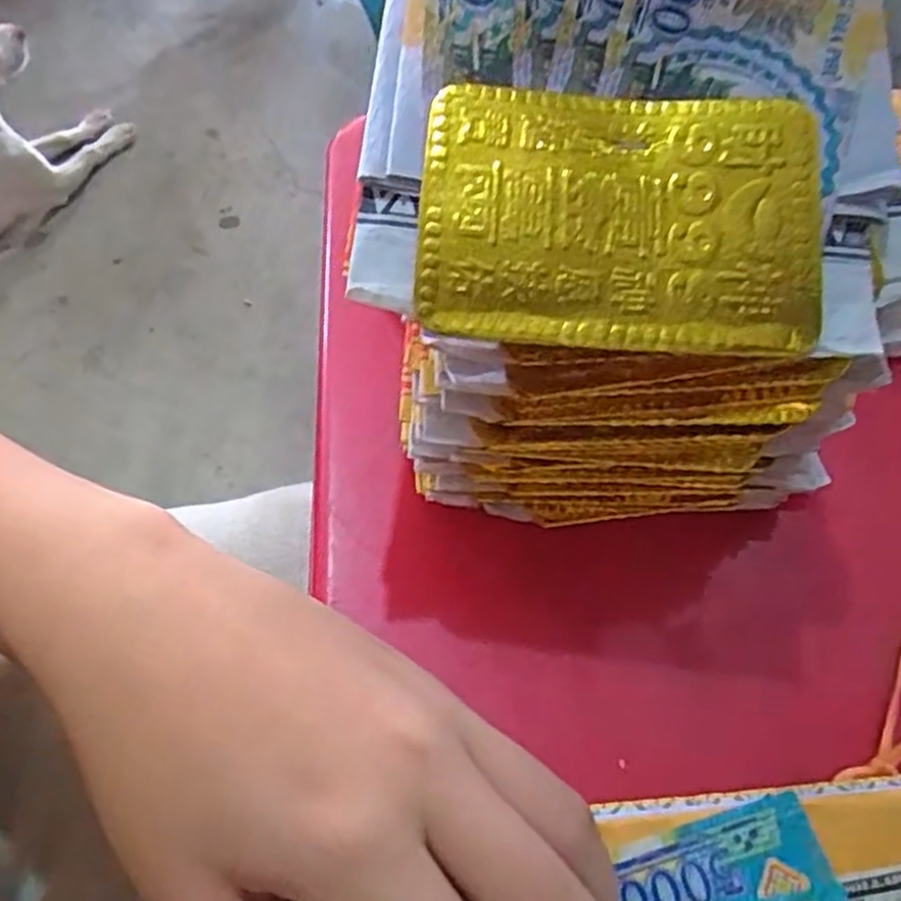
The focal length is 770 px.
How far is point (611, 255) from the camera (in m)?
0.191
